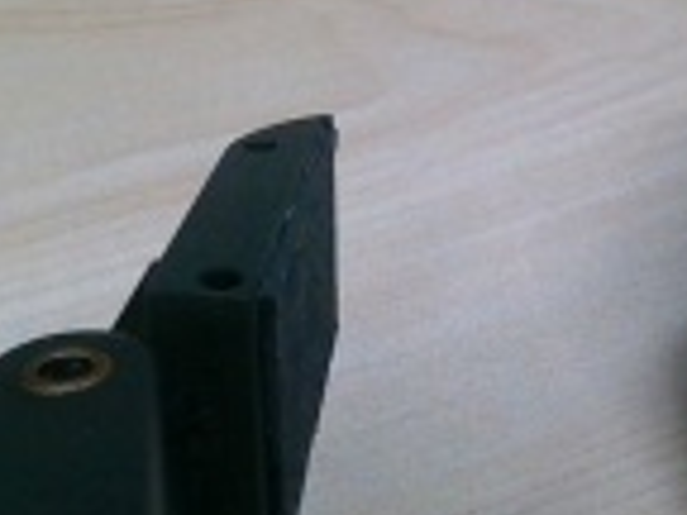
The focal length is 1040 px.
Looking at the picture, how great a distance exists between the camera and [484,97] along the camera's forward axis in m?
0.18

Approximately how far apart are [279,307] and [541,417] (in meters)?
0.08

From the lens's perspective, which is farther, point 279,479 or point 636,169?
point 636,169

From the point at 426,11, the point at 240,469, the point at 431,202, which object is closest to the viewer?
the point at 240,469

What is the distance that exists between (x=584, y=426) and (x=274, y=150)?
7.0 centimetres

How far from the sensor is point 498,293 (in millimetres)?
161

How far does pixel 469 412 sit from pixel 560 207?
1.58 inches

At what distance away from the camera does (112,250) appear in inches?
6.41

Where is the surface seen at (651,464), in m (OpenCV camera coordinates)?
(0.045, 0.030, 0.147)

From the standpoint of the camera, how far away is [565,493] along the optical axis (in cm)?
14.4

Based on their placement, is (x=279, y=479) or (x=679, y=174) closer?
(x=279, y=479)

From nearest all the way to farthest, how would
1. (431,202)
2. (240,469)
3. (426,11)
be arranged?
(240,469)
(431,202)
(426,11)

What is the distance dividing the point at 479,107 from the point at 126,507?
5.06 inches

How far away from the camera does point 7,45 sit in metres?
0.18

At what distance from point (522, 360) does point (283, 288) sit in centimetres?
7.5

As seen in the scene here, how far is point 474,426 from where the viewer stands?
5.88 inches

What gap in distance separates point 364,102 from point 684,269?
0.06 meters

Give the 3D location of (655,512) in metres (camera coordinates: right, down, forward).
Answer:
(0.044, 0.036, 0.143)

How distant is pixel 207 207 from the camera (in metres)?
0.09

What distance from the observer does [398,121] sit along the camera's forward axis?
0.18 meters

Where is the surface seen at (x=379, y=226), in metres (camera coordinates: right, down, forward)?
(0.006, -0.005, 0.166)

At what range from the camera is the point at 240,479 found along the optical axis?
0.280 feet
